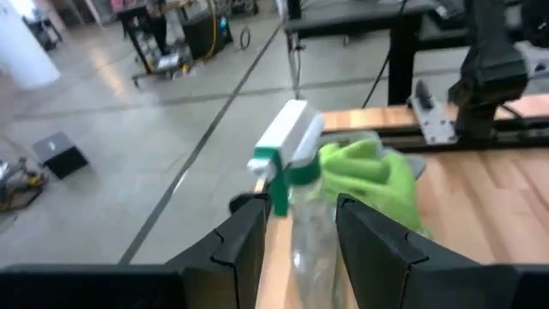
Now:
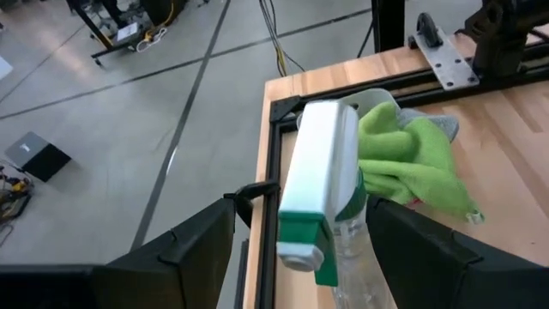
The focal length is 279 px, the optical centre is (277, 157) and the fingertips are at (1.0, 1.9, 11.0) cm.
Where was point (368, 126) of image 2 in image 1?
[351, 152]
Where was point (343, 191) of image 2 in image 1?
[301, 150]
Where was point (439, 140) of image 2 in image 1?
[405, 171]
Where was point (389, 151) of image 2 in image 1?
[364, 172]
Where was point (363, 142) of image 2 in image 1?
[343, 162]
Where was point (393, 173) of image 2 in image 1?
[362, 188]
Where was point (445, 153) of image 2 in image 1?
[406, 181]
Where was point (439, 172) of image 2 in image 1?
[398, 194]
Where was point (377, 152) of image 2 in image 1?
[353, 171]
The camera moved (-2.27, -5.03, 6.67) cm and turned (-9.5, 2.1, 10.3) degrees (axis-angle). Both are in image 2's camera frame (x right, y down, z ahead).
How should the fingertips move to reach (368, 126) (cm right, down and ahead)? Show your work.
Same point in image 1: (351, 152)
Lens distortion: small
Corrected for the turn = (351, 152) rotated by (9.5, -2.1, -10.3) degrees = (335, 93)
Shift in x = 335 - 368 = -33 px
Pixels from centre = 335 - 277 = 58 px
Depth = (focal length * move right - pixels from centre * move ahead) / shift = (279 * (-2.27) - 58 * 6.67) / (-33) = (-633.33 - 386.86) / (-33) = -1020.19 / (-33) = 30.9 cm
Right of the camera = (x - centre x) * depth / focal length = (368 - 277) * 30.9 / 279 = 10.1 cm
Down from the camera = (y - centre y) * depth / focal length = (126 - 157) * 30.9 / 279 = -3.4 cm
Offset = (right, down, depth) - fingertips = (10.1, -3.4, 30.9) - (1.0, 1.9, 11.0) = (9.1, -5.3, 19.9) cm
Between the fingers? no
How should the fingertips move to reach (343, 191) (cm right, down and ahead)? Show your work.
Same point in image 1: (301, 150)
Lens distortion: small
Corrected for the turn = (301, 150) rotated by (9.5, -2.1, -10.3) degrees = (285, 100)
Shift in y = 100 - 191 = -91 px
Pixels from centre = 100 - 157 = -57 px
Depth = (focal length * move down - pixels from centre * move ahead) / shift = (279 * (-5.03) - (-57) * 6.67) / (-91) = (-1403.37 - (-380.19)) / (-91) = -1023.18 / (-91) = 11.2 cm
Right of the camera = (x - centre x) * depth / focal length = (343 - 277) * 11.2 / 279 = 2.6 cm
Down from the camera = (y - centre y) * depth / focal length = (191 - 157) * 11.2 / 279 = 1.4 cm
Offset = (right, down, depth) - fingertips = (2.6, 1.4, 11.2) - (1.0, 1.9, 11.0) = (1.6, -0.5, 0.2) cm
Between the fingers? yes
